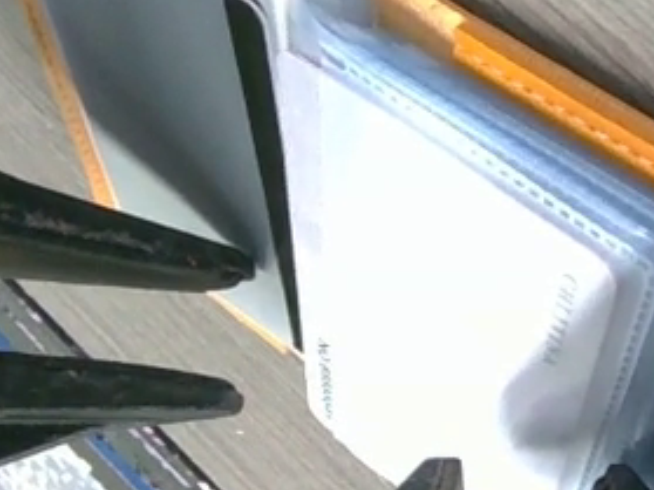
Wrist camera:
- How much distance separates the camera from the spot at pixel (x=359, y=294)?
A. 0.304 m
B. 0.152 m
C. 0.215 m
- B. 0.152 m
- Farther one, the spot at pixel (x=516, y=179) or the spot at pixel (x=341, y=291)?
A. the spot at pixel (x=516, y=179)
B. the spot at pixel (x=341, y=291)
- B. the spot at pixel (x=341, y=291)
- How far away from the viewer does the spot at pixel (x=277, y=202) sit?
A. 0.100 m
B. 0.037 m
C. 0.165 m
D. 0.061 m
- C. 0.165 m
- Is the spot at pixel (x=488, y=24) out past 0.07 m from the camera?
A. No
B. Yes
- B. Yes
